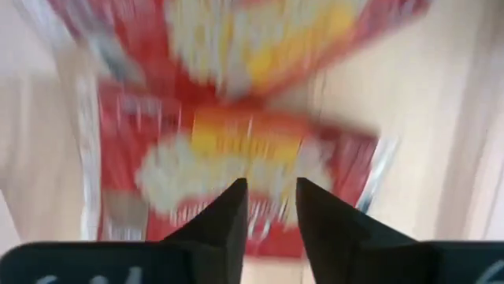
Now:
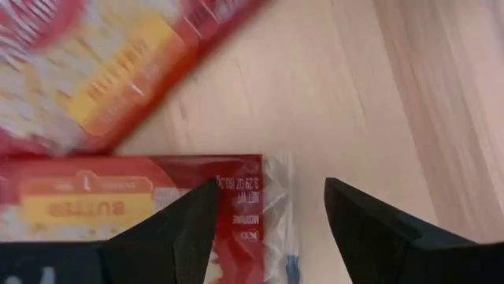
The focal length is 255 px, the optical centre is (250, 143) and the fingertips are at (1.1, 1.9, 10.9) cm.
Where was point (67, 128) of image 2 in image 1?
[238, 81]
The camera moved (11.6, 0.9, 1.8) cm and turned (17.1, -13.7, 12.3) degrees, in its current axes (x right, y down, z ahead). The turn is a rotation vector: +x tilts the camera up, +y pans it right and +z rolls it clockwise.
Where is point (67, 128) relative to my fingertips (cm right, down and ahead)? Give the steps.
Same point in image 1: (238, 81)
Lens distortion: small
With the camera's turn undone = (238, 81) rotated by (-17.1, 13.7, -12.3) degrees = (294, 155)
Parallax in x = 294 - 67 = 227 px
Pixels from centre = 294 - 250 = 44 px
Depth = (focal length * move right - pixels from centre * move ahead) / parallax = (255 * 11.6 - 44 * 1.8) / 227 = (2958 - 79.2) / 227 = 2878.8 / 227 = 12.7 cm
Right of the camera = (x - centre x) * depth / focal length = (67 - 250) * 12.7 / 255 = -9.1 cm
Down from the camera = (y - centre y) * depth / focal length = (128 - 143) * 12.7 / 255 = -0.7 cm
Offset = (right, down, depth) - fingertips = (-9.1, -0.7, 12.7) - (1.1, 1.9, 10.9) = (-10.2, -2.6, 1.8) cm
Is that point where the fingertips would close? no
